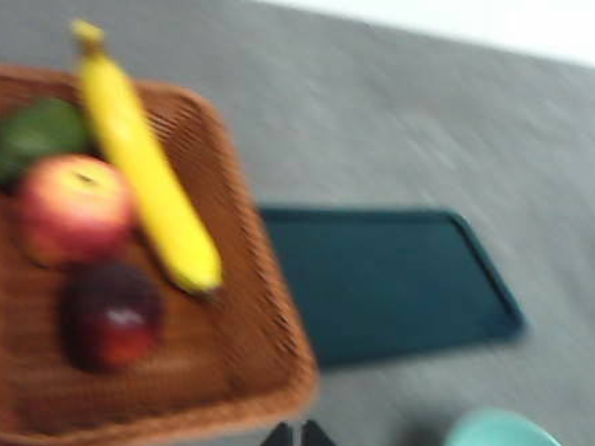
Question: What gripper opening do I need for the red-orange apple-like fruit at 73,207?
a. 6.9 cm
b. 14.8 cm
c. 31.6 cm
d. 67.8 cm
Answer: a

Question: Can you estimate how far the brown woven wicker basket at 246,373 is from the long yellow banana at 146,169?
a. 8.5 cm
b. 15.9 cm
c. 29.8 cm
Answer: b

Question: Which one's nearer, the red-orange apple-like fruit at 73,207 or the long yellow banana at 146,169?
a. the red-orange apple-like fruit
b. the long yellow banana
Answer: a

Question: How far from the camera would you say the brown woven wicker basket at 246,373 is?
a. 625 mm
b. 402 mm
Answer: b

